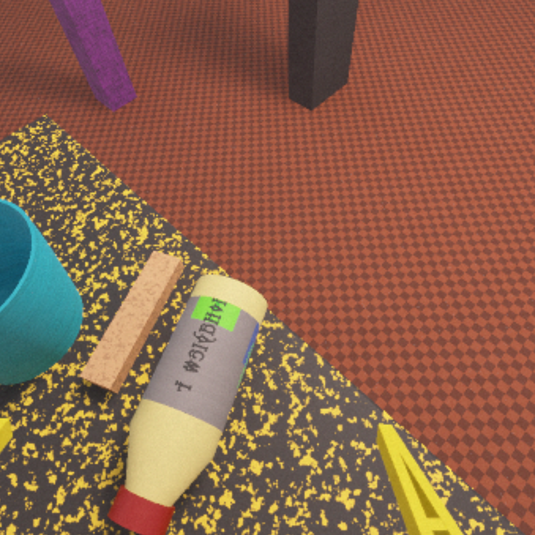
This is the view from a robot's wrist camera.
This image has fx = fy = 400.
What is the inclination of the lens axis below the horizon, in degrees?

60

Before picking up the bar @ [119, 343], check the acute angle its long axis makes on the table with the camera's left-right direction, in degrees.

70

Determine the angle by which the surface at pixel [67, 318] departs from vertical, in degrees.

7

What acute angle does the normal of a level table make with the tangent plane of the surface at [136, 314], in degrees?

90

